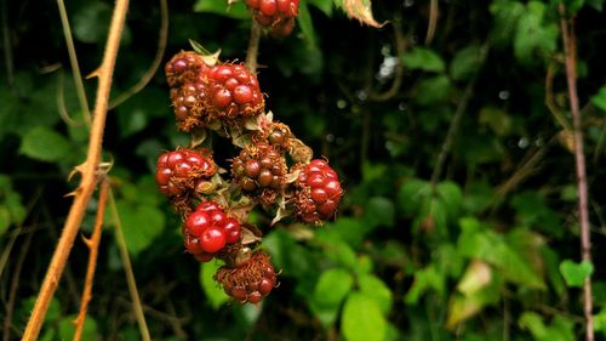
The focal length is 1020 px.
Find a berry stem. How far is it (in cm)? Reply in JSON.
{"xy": [253, 47], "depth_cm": 26.7}
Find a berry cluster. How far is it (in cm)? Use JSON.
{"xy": [250, 170], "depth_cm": 23.8}
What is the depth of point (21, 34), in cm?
40.7
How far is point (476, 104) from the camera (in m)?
0.458
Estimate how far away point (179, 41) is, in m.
0.391
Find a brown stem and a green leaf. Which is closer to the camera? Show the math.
Brown stem: pixel (91, 259), depth ≈ 24.3 cm
Green leaf: pixel (496, 254), depth ≈ 39.8 cm
Comparison: 24.3 < 39.8
Answer: brown stem
